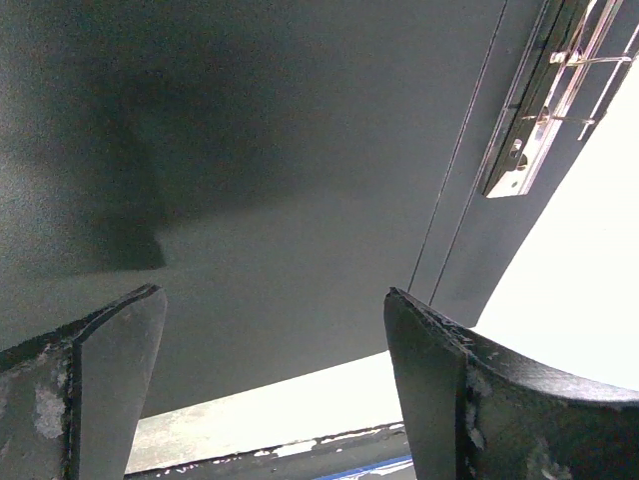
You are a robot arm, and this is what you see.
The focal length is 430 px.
Q1. Could you estimate how far the point at (463, 300) is from the camera?
A) 15.6 cm
B) 46.0 cm
C) 26.8 cm
D) 79.2 cm
A1. C

Q2. How far does the camera sit from the point at (96, 451)?
A) 14.2 cm
B) 9.5 cm
C) 4.2 cm
D) 6.3 cm
A2. B

Q3. Between the point at (542, 404) and the point at (342, 194), what's the distance?
A) 22.5 cm
B) 7.0 cm
C) 12.5 cm
A3. C

Q4. How far apart, point to point, are the point at (504, 379) and the point at (158, 200)?
A) 37.0 cm
B) 11.6 cm
C) 20.7 cm
D) 6.5 cm
A4. B

Q5. Tell me the distance from the viewpoint to the point at (200, 141).
A) 8.8 cm
B) 32.5 cm
C) 21.1 cm
D) 13.6 cm
A5. D

Q6. How far would I have to move to get from the point at (463, 300) to the point at (200, 141) in a straight line?
A) 19.4 cm
B) 9.5 cm
A6. A

Q7. Depth estimate for the point at (342, 194), please.
A) 29.1 cm
B) 17.6 cm
C) 48.2 cm
A7. B

